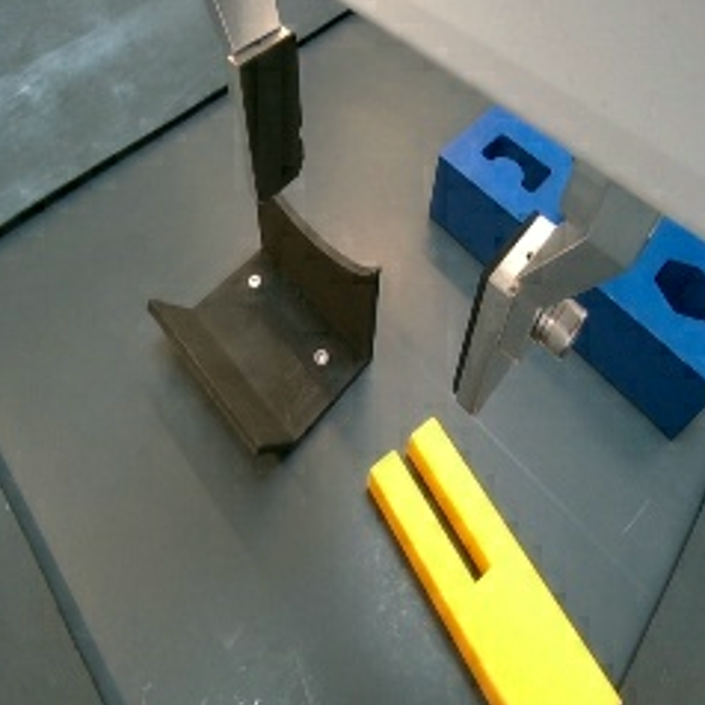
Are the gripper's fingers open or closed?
Open
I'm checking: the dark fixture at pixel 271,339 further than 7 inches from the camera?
yes
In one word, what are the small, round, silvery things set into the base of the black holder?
Screws
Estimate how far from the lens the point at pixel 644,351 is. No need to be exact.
12 inches
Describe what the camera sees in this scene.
Two gripper fingers reach in over a dark grey surface. A black holder with a curved wall is fixed to the surface, and a yellow piece with a slot lies in front of it. A blue block with shaped openings in its top sits on the right.
